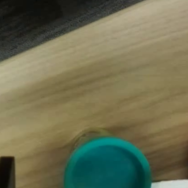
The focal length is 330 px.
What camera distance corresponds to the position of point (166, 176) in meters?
0.255

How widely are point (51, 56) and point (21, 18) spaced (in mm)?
1098

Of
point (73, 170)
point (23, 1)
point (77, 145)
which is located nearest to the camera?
point (73, 170)

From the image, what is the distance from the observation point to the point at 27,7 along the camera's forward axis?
1266mm

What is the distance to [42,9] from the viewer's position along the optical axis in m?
1.274

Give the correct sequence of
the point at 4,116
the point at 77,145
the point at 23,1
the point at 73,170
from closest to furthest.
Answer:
1. the point at 73,170
2. the point at 77,145
3. the point at 4,116
4. the point at 23,1

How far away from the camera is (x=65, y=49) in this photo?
23.4 cm

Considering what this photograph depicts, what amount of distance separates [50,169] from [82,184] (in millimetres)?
56

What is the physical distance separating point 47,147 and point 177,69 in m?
0.107

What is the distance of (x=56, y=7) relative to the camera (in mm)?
1280

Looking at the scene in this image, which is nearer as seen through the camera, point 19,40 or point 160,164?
point 160,164

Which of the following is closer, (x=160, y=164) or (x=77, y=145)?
(x=77, y=145)

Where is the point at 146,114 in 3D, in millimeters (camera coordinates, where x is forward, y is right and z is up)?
(247, 37, -15)

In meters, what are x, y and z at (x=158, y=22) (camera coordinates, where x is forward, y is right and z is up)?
(0.240, 0.042, 0.048)

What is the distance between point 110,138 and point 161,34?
91mm

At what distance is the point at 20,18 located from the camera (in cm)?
127.0

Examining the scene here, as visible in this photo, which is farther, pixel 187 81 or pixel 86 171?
pixel 187 81

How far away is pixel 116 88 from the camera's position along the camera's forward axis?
0.242 meters

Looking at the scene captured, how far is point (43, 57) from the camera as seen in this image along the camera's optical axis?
0.764ft

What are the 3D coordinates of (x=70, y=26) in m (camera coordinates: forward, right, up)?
(1.297, -0.093, 0.257)

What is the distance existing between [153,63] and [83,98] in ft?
0.176

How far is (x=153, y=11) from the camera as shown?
0.239 m
